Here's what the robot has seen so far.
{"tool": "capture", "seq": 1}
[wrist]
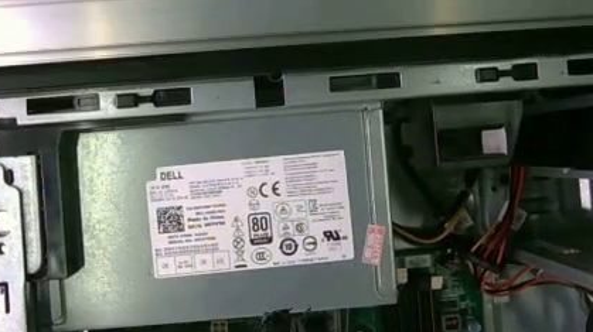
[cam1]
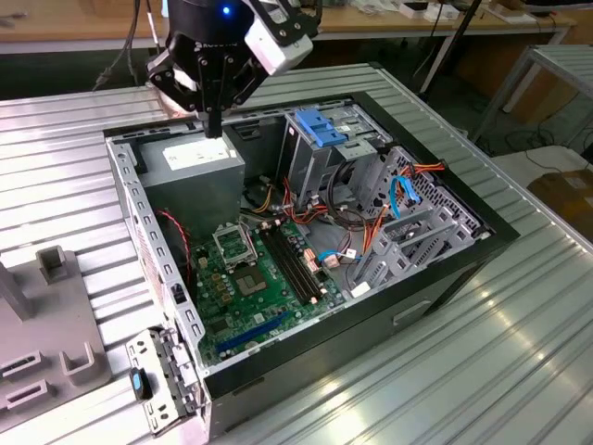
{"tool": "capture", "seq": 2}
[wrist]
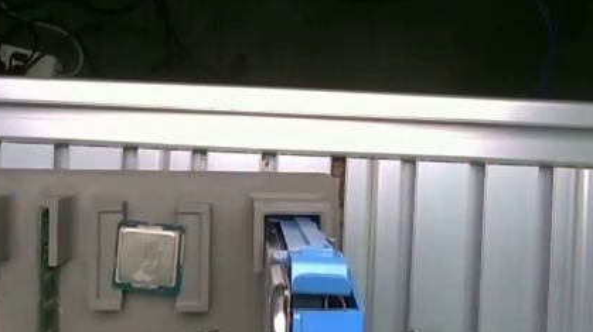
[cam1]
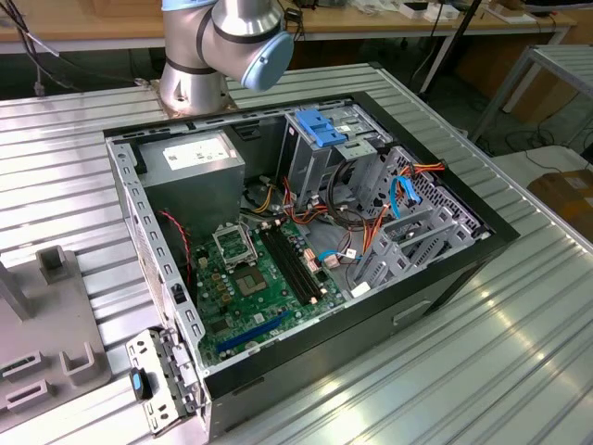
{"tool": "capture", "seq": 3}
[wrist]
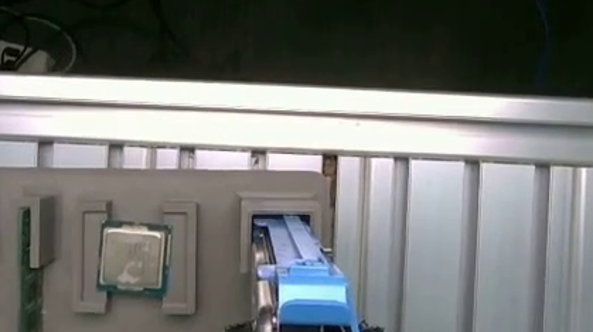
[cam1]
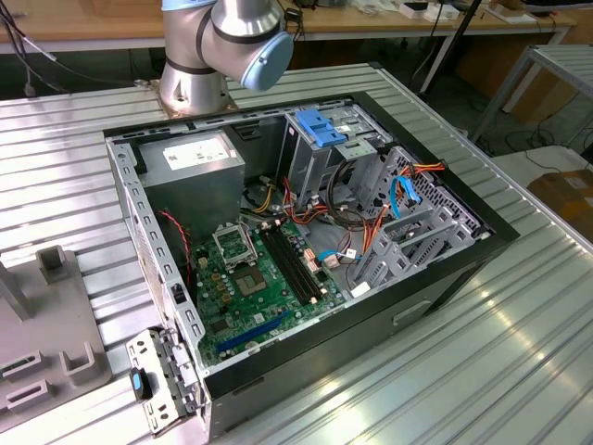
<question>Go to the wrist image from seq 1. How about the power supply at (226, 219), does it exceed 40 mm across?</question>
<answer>yep</answer>
